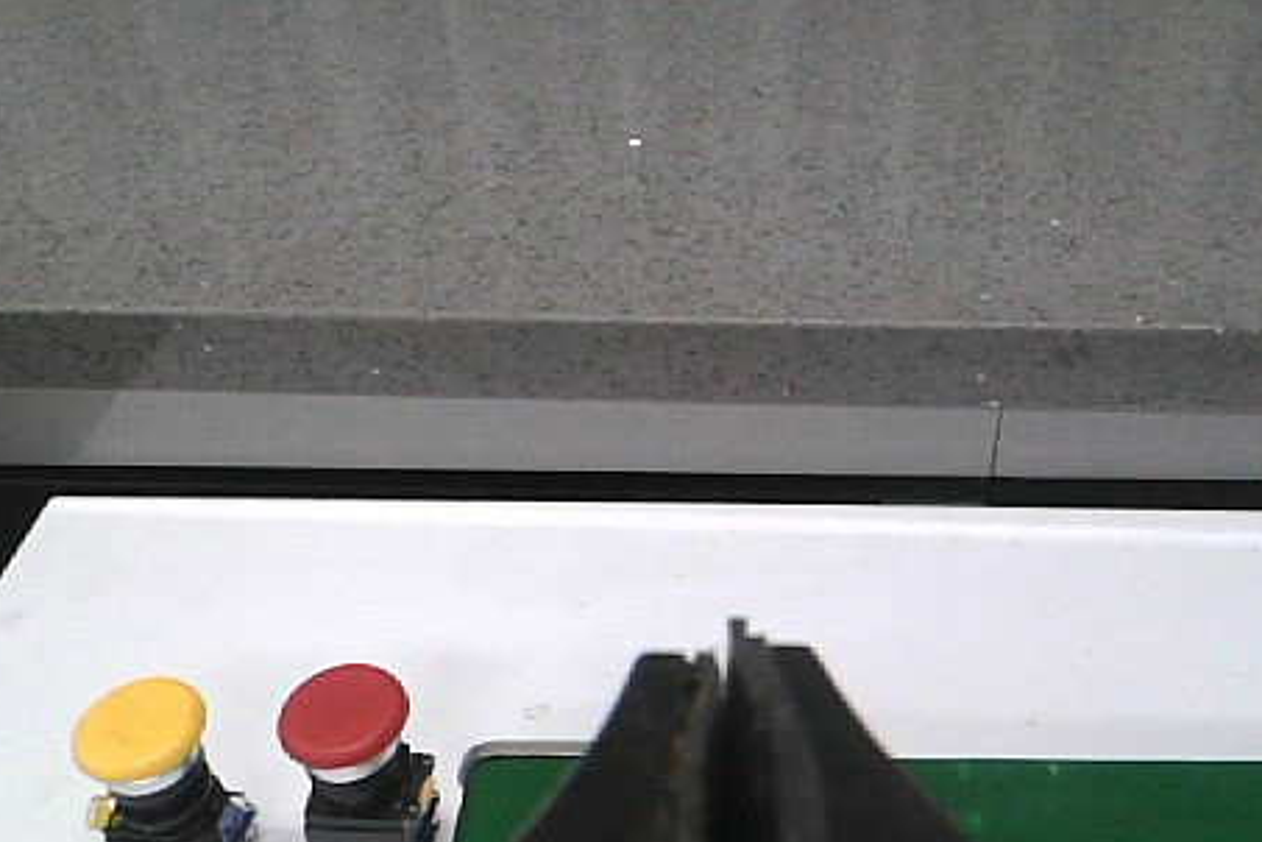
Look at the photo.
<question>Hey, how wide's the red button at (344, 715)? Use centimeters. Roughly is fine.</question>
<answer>4 centimeters</answer>
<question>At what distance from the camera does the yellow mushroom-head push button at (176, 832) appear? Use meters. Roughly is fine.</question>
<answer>0.43 meters</answer>
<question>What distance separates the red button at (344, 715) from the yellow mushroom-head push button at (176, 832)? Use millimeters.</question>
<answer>69 millimeters</answer>
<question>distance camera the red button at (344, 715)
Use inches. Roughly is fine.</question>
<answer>16 inches</answer>
